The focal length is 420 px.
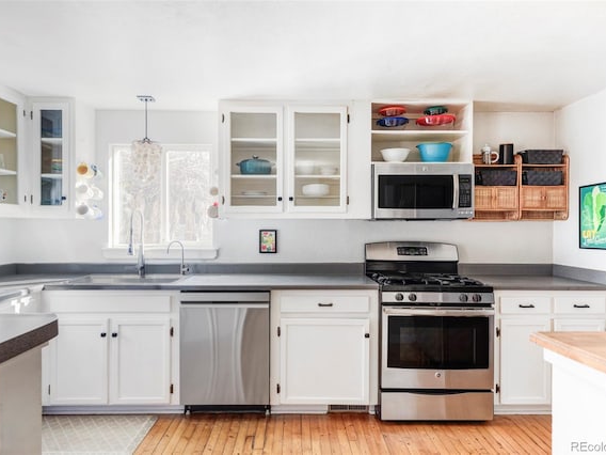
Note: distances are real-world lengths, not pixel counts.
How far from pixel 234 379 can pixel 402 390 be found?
44.2 inches

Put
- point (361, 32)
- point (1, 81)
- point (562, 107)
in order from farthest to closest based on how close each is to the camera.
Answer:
point (562, 107) → point (1, 81) → point (361, 32)

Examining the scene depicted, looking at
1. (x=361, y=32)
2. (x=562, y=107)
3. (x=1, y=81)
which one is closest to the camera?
(x=361, y=32)

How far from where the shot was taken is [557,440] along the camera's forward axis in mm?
1481

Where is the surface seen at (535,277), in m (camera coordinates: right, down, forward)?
(1.84, 0.39, 3.34)

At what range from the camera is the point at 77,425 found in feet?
8.86

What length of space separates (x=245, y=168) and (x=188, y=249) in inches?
33.1

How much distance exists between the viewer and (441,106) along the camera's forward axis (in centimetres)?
317

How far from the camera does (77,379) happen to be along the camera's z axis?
276cm

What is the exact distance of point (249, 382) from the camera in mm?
2777

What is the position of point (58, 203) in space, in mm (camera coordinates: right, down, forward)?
(-1799, -176, 3045)

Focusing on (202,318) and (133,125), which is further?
(133,125)

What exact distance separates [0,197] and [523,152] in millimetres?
3746

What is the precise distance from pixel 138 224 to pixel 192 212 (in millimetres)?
452

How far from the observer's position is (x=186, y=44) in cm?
213

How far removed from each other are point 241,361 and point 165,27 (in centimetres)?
202

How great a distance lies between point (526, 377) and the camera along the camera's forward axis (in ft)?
9.39

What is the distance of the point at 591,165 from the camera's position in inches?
119

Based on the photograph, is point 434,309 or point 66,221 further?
point 66,221

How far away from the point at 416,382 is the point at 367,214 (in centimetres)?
121

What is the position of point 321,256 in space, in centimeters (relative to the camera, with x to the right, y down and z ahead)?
(15, 24, 343)

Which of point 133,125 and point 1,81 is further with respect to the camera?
point 133,125

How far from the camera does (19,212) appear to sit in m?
2.91
